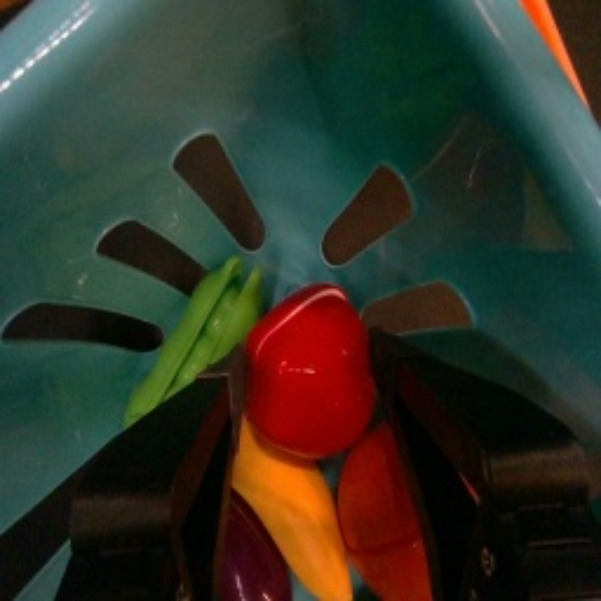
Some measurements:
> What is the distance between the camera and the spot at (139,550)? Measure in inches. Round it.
about 3 inches
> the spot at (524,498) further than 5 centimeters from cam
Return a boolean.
true
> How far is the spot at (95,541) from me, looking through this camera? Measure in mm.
about 68 millimeters
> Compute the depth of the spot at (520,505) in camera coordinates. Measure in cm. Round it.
about 7 centimeters
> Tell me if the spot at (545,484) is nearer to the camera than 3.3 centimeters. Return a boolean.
false
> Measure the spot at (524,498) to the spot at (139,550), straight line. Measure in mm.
about 74 millimeters
